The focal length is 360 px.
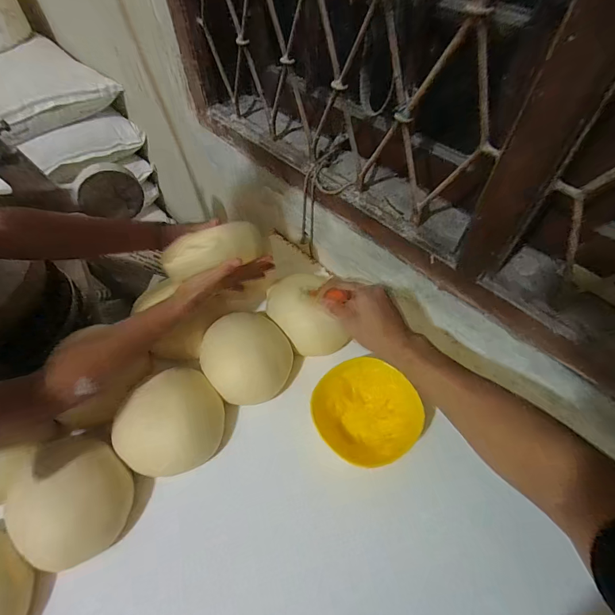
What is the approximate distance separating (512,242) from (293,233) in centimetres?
47.0

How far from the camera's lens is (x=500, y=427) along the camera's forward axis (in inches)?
14.63

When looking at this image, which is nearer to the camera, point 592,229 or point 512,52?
point 512,52

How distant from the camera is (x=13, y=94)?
3.142ft

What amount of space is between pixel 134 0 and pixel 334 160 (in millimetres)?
573

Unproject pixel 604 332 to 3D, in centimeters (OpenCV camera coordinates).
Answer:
(36.4, 3.1, 43.5)

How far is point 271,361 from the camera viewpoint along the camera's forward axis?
0.600 metres

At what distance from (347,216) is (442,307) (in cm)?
22.2

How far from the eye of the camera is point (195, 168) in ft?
3.343

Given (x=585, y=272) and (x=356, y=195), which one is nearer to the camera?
(x=585, y=272)

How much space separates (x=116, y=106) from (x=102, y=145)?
13.4cm

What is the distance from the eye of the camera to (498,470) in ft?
1.242

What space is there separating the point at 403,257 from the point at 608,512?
38.5 cm

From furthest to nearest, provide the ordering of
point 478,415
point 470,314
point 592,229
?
point 470,314
point 592,229
point 478,415

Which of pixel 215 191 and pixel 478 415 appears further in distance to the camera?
pixel 215 191

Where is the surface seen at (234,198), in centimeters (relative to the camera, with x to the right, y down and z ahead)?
(-19.3, -28.7, 93.7)

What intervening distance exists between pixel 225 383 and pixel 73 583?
333mm

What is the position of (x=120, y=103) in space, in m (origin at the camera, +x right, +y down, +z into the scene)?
(-0.599, -0.655, 1.138)

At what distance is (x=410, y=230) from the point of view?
0.542 m

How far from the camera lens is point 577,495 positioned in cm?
32.1

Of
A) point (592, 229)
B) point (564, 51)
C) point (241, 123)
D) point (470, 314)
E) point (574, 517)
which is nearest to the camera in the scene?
point (564, 51)

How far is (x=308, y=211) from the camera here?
701mm

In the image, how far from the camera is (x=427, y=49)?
1.538ft
